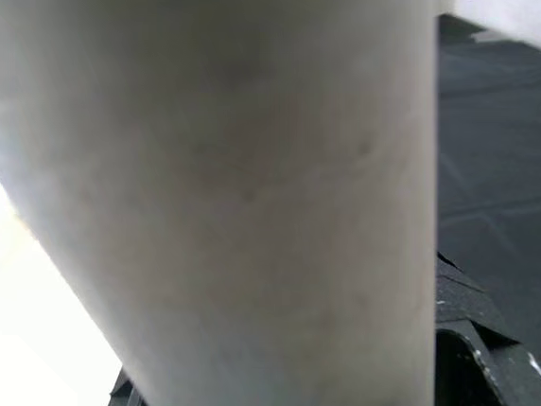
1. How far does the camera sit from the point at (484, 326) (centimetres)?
6.4 cm
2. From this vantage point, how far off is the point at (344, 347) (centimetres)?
6.1 cm
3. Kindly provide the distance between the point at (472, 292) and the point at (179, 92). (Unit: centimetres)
6.1 cm
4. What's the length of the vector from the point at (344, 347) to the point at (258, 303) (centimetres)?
1.7 cm
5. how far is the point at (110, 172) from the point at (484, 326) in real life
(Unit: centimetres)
6.2 cm
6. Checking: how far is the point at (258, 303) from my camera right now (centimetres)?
5.5 cm
